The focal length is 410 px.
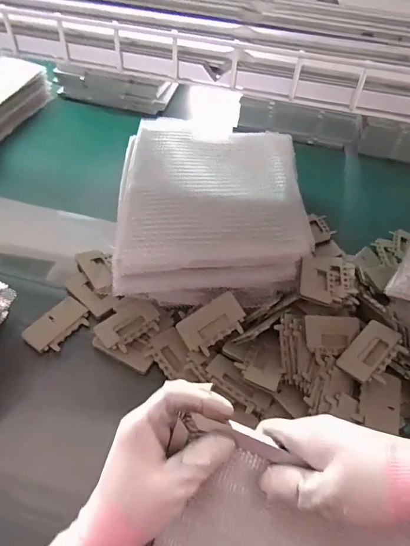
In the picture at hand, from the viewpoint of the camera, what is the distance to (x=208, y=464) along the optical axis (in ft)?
0.90

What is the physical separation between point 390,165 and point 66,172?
0.82m

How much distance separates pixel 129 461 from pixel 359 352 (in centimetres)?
33.7

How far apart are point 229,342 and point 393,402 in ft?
0.68

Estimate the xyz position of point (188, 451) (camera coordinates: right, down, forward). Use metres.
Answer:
(-0.011, 0.122, 0.277)

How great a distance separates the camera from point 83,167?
3.700ft

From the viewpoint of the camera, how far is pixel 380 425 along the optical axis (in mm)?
471

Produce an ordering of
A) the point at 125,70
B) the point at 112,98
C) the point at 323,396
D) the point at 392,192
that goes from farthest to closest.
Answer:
the point at 112,98 → the point at 392,192 → the point at 323,396 → the point at 125,70

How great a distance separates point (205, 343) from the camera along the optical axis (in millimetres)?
526

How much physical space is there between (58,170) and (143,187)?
612 mm

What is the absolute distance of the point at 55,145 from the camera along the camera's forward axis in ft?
3.47

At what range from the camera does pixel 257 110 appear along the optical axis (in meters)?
0.92

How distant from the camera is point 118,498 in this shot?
0.867ft

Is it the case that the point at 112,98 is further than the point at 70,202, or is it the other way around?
the point at 70,202

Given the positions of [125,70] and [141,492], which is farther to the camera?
[125,70]

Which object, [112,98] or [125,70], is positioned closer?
[125,70]

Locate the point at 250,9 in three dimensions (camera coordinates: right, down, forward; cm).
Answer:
(3.8, -22.5, 34.6)

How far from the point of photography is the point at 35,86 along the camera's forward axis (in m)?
0.95

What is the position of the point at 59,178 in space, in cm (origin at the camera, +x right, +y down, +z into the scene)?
(-40.0, -26.0, 111.6)

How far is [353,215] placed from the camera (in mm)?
770

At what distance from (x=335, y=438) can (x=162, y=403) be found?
0.12 metres

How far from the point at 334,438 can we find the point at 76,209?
3.501 feet

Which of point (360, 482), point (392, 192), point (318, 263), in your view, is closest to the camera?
point (360, 482)
